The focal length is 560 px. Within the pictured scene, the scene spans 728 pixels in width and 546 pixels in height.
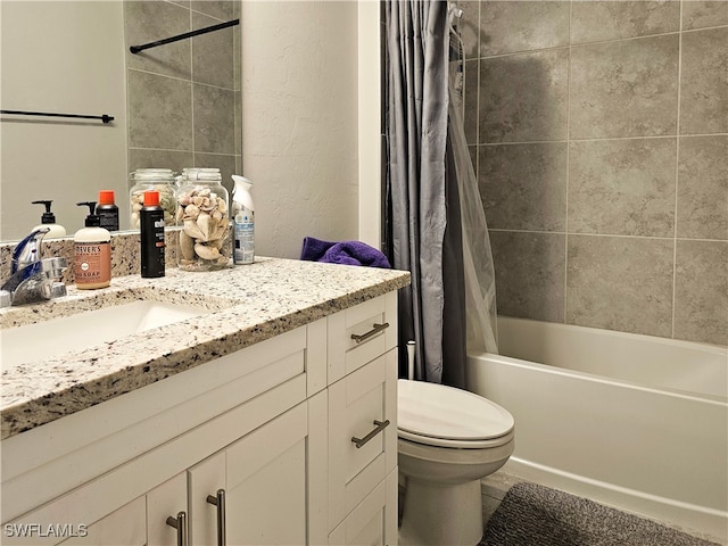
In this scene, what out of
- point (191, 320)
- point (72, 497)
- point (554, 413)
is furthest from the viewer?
point (554, 413)

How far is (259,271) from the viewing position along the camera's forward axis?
1.38 m

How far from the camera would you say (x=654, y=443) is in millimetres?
1912

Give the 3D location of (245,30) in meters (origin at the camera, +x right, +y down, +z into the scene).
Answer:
(-0.36, -0.74, 1.71)

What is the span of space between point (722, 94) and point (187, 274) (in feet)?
7.30

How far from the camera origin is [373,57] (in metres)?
2.13

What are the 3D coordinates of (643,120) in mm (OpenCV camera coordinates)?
(1218, -667, 2453)

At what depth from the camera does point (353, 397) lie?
114 cm

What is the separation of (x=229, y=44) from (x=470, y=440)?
1321 mm

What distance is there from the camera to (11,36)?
3.56 feet

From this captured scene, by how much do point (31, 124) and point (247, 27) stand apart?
0.80 meters

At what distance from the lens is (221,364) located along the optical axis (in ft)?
2.69

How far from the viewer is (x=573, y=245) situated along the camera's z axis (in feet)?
8.77

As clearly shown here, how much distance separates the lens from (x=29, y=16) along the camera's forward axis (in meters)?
1.11

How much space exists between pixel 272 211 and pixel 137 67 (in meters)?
0.61

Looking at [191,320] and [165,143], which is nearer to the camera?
[191,320]

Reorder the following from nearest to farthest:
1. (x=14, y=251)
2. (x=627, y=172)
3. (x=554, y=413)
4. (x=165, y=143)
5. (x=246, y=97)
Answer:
1. (x=14, y=251)
2. (x=165, y=143)
3. (x=246, y=97)
4. (x=554, y=413)
5. (x=627, y=172)

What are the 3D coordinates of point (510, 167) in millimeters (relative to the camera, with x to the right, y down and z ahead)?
(729, -524, 2803)

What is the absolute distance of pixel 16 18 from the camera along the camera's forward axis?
3.58ft

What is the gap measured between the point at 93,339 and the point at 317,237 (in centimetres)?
104

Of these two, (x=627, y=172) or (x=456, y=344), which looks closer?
(x=456, y=344)

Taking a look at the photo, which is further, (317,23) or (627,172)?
(627,172)

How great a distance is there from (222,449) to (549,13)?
257cm
